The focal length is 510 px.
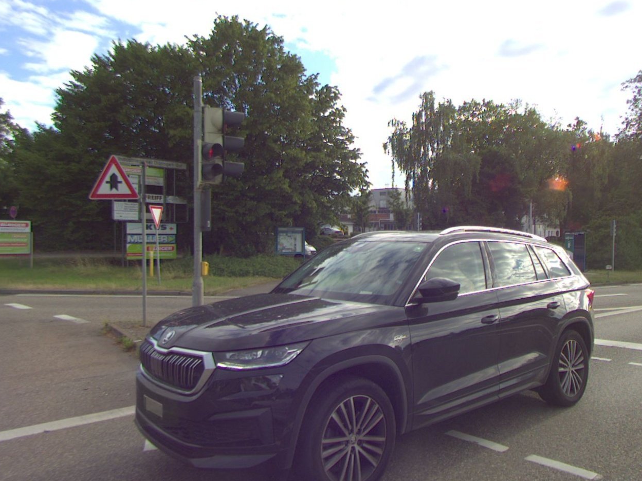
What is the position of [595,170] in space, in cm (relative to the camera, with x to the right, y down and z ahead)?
(3350, -825, 6055)

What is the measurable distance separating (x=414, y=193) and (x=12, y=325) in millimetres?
39179

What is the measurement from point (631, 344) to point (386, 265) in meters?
5.00

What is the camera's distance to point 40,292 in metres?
16.0

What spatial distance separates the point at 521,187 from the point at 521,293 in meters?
44.6

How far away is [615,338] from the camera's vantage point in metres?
7.89

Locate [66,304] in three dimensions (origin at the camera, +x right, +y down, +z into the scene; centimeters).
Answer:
(-639, 155, 1319)

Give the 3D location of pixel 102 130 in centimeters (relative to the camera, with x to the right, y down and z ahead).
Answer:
(-1045, -507, 2515)

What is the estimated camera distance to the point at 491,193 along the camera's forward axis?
4518 cm

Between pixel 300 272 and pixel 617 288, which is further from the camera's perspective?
pixel 617 288

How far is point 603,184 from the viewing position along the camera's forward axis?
6443 cm

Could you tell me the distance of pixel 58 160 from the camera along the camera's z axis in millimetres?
23835

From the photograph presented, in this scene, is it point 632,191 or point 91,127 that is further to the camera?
point 632,191

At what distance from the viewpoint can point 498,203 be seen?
45184mm

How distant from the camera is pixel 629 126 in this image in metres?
42.4

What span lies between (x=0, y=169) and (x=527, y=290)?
131 feet

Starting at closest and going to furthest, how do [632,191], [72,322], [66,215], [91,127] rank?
[72,322]
[91,127]
[66,215]
[632,191]

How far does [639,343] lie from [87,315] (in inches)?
413

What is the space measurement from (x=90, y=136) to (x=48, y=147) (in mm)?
2086

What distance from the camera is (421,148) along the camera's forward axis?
143 feet

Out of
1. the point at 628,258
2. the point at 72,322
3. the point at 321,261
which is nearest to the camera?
the point at 321,261

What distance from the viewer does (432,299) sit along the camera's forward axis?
3.57 metres

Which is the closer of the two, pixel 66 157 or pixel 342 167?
pixel 66 157
